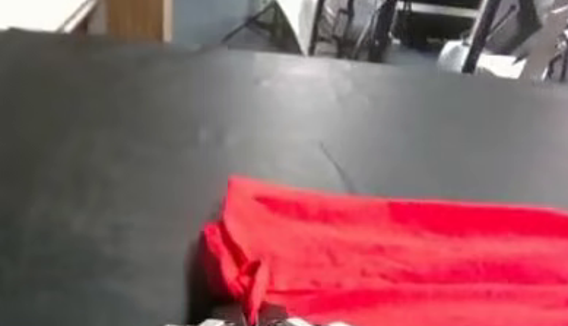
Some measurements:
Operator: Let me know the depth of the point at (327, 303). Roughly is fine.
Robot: 247 mm
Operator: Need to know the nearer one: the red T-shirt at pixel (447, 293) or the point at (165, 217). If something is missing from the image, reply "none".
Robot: the red T-shirt at pixel (447, 293)
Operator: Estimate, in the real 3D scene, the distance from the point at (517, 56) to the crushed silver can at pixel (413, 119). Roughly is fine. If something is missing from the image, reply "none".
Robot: none
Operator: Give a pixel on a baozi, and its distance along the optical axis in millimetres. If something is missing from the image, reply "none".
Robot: none
